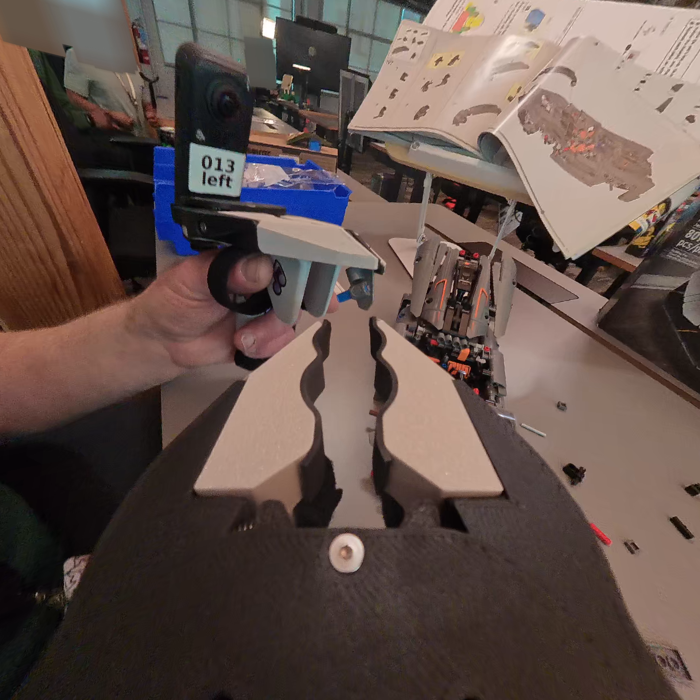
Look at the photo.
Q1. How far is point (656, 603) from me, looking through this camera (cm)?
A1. about 20.5 cm

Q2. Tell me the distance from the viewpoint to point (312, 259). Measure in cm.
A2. about 14.6 cm

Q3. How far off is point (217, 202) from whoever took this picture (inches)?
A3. about 7.4 in

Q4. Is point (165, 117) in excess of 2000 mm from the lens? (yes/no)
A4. no

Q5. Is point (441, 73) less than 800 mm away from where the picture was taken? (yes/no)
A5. yes

